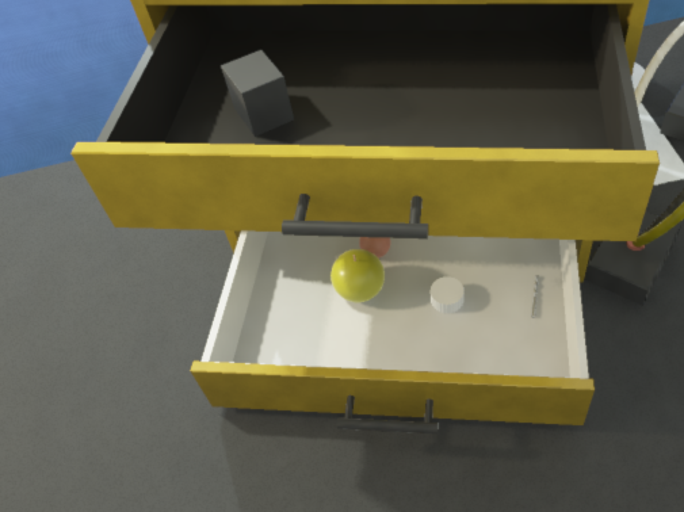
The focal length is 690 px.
Report the depth value at the cap @ (447, 294).
(A) 836 millimetres (B) 177 millimetres (C) 384 millimetres (D) 81 millimetres

A

Distance, the block @ (258, 92) to the cap @ (447, 294)?
(A) 365 millimetres (B) 260 millimetres

A

In this image, is the spot at pixel (91, 152) over 300 millimetres away from the camera?
(A) No (B) Yes

B

The block @ (258, 92) — depth?
(A) 1168 millimetres (B) 833 millimetres (C) 1637 millimetres (D) 595 millimetres

D

What's the z-distance of the spot at pixel (427, 179) from the camera?
(A) 483 millimetres (B) 1175 millimetres (C) 753 millimetres (D) 310 millimetres

A

Report the depth value at the spot at pixel (102, 298).
(A) 491 millimetres (B) 950 millimetres

B

